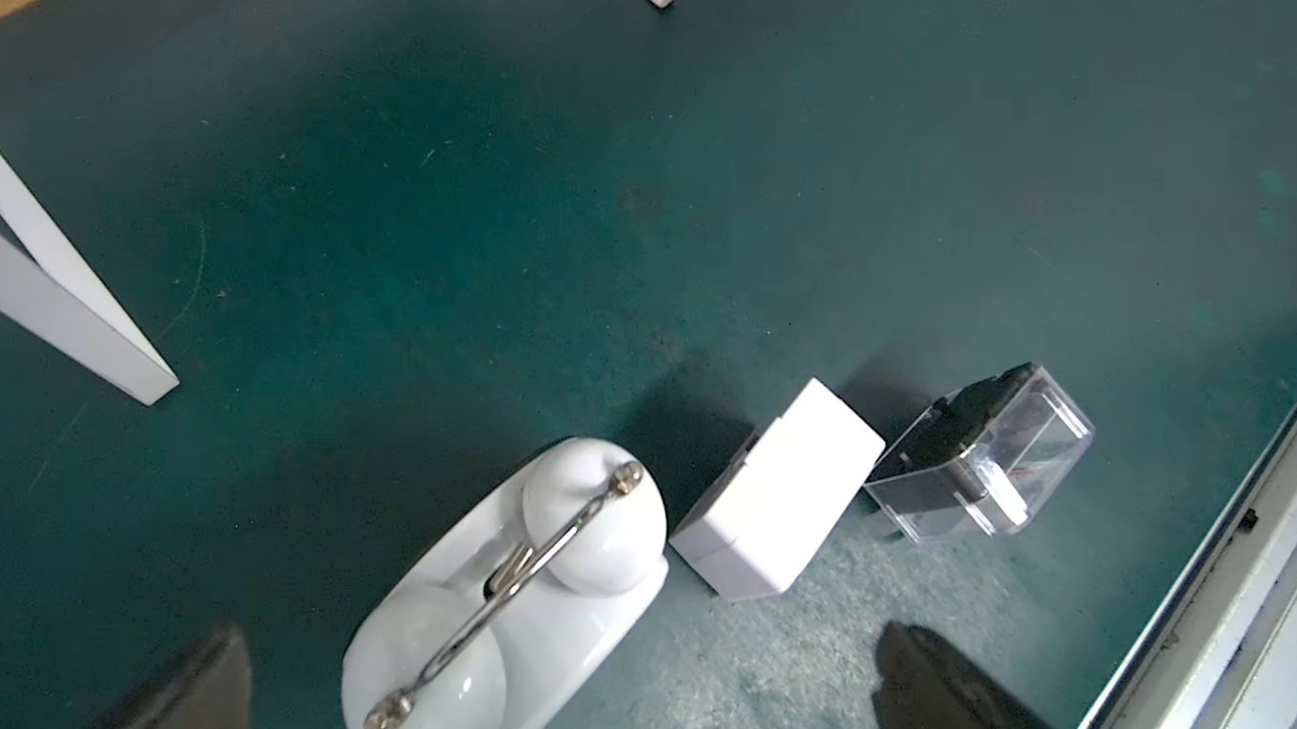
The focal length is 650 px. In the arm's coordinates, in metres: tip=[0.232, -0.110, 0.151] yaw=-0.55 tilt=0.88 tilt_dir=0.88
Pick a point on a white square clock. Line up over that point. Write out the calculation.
White square clock: at (779, 506)
Going straight down, the gripper lands at: (533, 638)
Offset right in the image ~ 0.077 m
Offset up in the image ~ 0.031 m
Image right, in the arm's axes = (cos(yaw), sin(yaw)) = (cos(-0.55), sin(-0.55)) = (0.853, -0.523)
Image up, in the arm's axes = (-sin(yaw), cos(yaw)) = (0.523, 0.853)
Move = offset right * image right + offset up * image up = 0.077 * (0.853, -0.523) + 0.031 * (0.523, 0.853) = (0.082, -0.014) m
Goal = tip + move = (0.232, -0.110) + (0.082, -0.014) = (0.314, -0.124) m
Length of the move = sqrt(0.082**2 + (-0.014)**2) = 0.083 m
Lined up before moving (within 0.02 m)? 0.083 >= 0.02, so no
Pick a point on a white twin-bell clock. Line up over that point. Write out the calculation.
White twin-bell clock: at (508, 616)
Going straight down, the gripper lands at: (533, 638)
Offset right in the image ~ -0.005 m
Offset up in the image ~ 0.005 m
Image right, in the arm's axes = (cos(yaw), sin(yaw)) = (cos(-0.55), sin(-0.55)) = (0.853, -0.523)
Image up, in the arm's axes = (-sin(yaw), cos(yaw)) = (0.523, 0.853)
Move = offset right * image right + offset up * image up = -0.005 * (0.853, -0.523) + 0.005 * (0.523, 0.853) = (-0.002, 0.007) m
Goal = tip + move = (0.232, -0.110) + (-0.002, 0.007) = (0.230, -0.103) m
Length of the move = sqrt((-0.002)**2 + 0.007**2) = 0.007 m
Lined up before moving (within 0.02 m)? 0.007 < 0.02, so yes
